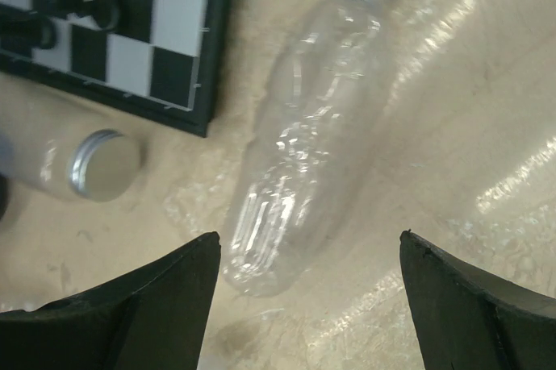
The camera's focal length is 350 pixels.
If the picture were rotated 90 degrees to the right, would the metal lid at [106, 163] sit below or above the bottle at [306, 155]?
above

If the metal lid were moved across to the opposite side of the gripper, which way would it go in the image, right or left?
right

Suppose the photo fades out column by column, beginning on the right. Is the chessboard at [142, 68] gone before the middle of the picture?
no

